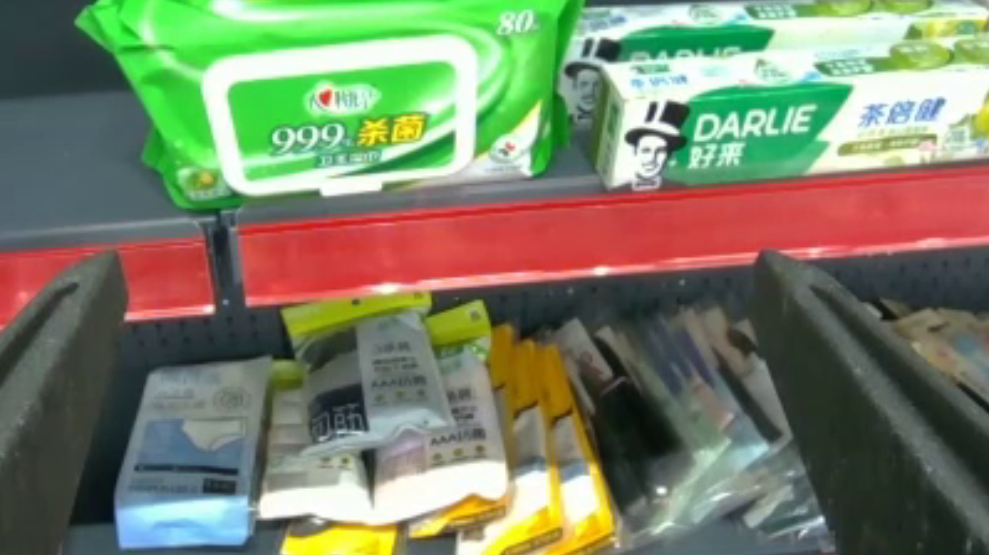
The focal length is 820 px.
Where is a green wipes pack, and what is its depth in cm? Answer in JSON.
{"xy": [340, 70], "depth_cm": 33.4}
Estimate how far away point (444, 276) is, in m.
0.400
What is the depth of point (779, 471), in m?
0.758
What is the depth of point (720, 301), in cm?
86.1
